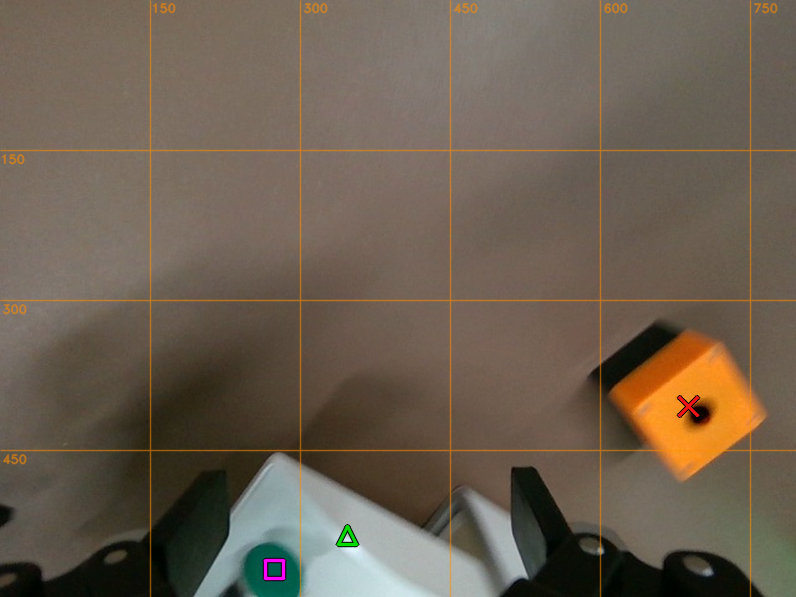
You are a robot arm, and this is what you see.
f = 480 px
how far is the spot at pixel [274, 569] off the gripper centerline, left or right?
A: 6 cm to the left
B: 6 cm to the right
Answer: A
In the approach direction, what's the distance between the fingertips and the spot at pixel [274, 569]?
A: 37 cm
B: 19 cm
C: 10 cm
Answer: C
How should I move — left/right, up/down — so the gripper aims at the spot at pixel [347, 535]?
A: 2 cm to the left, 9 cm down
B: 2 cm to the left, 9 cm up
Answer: A
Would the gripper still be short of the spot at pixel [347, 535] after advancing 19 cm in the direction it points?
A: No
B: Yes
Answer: A
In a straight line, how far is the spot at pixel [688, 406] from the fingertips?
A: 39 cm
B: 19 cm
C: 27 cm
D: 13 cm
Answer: C
